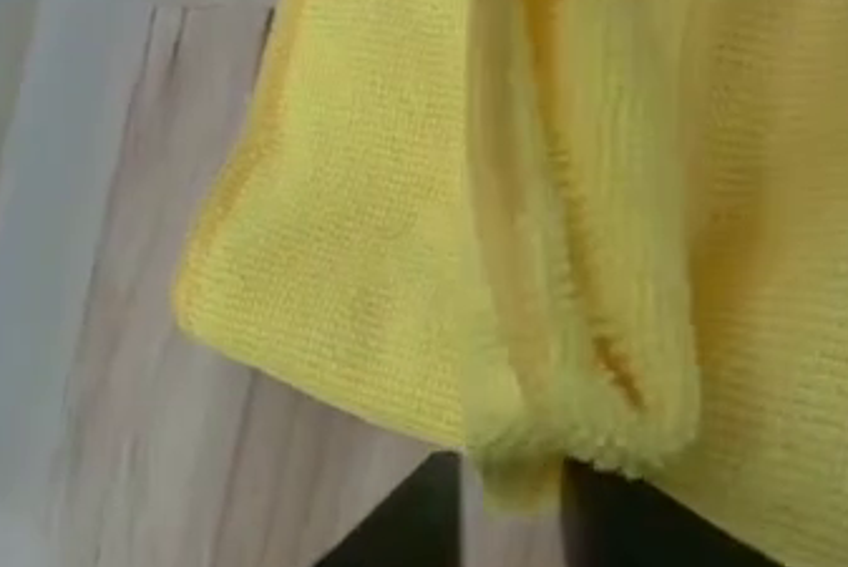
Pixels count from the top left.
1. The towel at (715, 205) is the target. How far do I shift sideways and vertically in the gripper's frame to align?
0.03 metres to the right, 0.03 metres up
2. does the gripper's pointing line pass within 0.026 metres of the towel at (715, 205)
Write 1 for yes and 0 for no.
0
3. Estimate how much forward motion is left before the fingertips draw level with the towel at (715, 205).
around 0.03 metres
